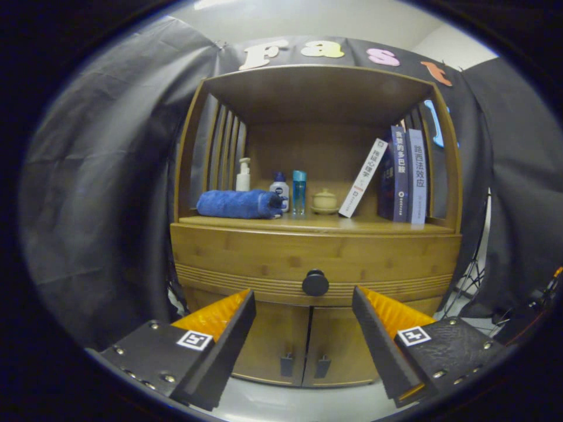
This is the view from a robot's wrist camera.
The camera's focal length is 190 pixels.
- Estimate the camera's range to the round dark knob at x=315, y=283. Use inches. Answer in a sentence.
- The range from the camera to the round dark knob at x=315, y=283 is 9.6 inches.
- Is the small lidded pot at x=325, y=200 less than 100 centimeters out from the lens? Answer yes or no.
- yes
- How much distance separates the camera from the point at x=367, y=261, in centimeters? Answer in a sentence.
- Measured from the camera, the point at x=367, y=261 is 26.5 centimeters away.
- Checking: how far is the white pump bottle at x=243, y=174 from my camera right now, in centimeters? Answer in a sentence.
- The depth of the white pump bottle at x=243, y=174 is 58.5 centimeters.
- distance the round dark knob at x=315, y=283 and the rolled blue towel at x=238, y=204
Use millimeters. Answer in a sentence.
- As the crow flies, the round dark knob at x=315, y=283 to the rolled blue towel at x=238, y=204 is 226 millimeters.
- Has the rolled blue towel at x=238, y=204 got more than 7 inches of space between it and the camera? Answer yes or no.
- yes
